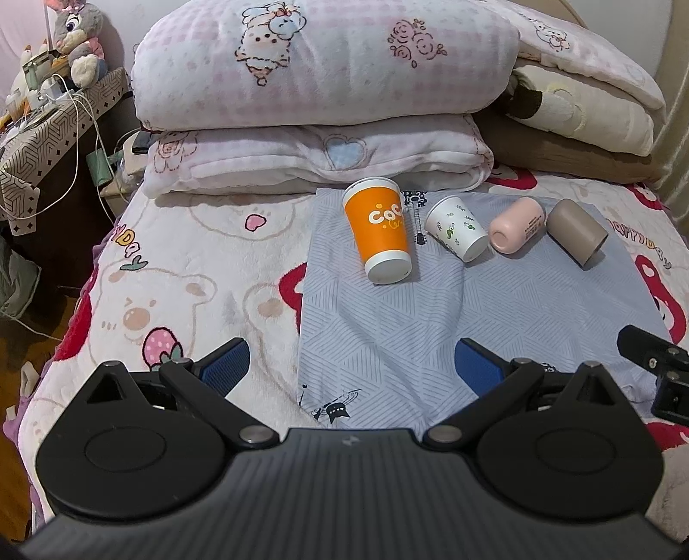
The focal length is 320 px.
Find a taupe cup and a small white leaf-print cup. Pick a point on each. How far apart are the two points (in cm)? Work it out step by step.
Taupe cup: pixel (576, 230), depth: about 43.1 cm
Small white leaf-print cup: pixel (455, 226), depth: about 42.6 cm
Offset in the image plane: about 22.8 cm
Depth offset = 43.1 - 42.6 = 0.5 cm
Total distance = sqrt(offset in the image plane^2 + depth offset^2) = sqrt(22.8^2 + 0.5^2) = 22.8 cm
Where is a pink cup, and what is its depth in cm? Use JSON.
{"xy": [515, 224], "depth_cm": 43.1}
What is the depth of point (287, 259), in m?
0.48
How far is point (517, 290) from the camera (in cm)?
42.4
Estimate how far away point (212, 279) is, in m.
0.44
